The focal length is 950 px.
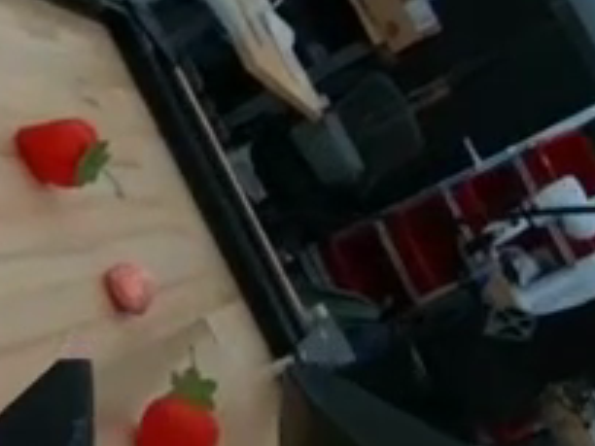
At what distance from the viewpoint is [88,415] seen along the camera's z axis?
89 millimetres

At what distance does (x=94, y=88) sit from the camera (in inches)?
26.28

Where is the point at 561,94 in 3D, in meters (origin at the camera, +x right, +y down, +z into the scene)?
(1.066, -0.531, 4.246)

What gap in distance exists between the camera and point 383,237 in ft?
13.623

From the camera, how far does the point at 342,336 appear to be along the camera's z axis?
32.97 inches

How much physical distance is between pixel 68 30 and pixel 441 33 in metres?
3.788

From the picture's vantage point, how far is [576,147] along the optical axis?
4134mm

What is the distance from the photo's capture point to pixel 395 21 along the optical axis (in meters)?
4.188

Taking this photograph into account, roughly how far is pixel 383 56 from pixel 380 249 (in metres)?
0.821

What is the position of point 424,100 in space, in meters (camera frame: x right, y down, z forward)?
(0.519, -0.524, 4.272)

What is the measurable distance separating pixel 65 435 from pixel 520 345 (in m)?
0.663

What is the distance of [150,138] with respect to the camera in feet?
2.431

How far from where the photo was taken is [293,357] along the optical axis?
2.486 feet

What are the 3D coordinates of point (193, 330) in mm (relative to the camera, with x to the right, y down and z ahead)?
(-68, 70, 611)

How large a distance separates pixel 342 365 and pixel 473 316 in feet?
0.379

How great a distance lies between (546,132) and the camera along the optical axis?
4.164 meters
